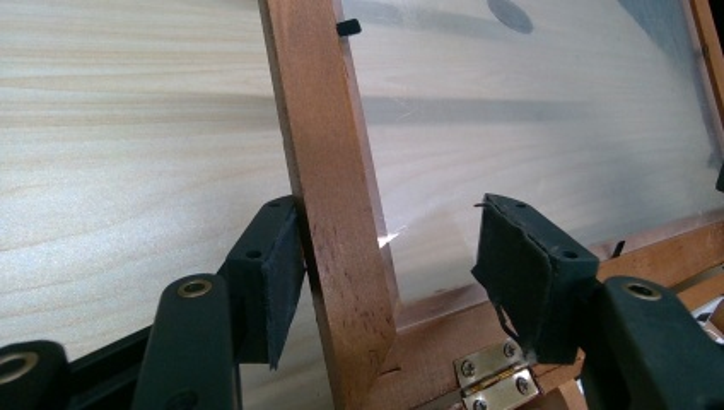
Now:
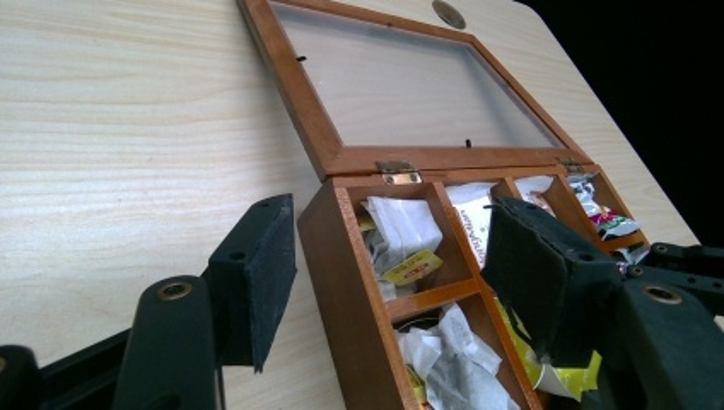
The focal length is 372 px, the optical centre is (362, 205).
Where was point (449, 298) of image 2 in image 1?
out of view
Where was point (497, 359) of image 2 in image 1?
out of view
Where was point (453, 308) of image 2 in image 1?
out of view
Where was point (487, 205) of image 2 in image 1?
hidden
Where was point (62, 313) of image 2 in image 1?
out of view
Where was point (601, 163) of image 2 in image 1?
out of view
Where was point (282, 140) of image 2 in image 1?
hidden
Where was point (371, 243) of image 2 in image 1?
out of view
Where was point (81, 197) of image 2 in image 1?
out of view
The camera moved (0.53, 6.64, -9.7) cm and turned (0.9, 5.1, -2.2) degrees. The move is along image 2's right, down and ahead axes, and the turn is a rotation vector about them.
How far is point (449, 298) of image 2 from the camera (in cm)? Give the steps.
Same point in image 1: out of view, so can't triangulate
Depth by eye ≈ 17.3 cm
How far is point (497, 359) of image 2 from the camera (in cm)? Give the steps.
Same point in image 1: out of view, so can't triangulate
Depth by eye ≈ 17.2 cm
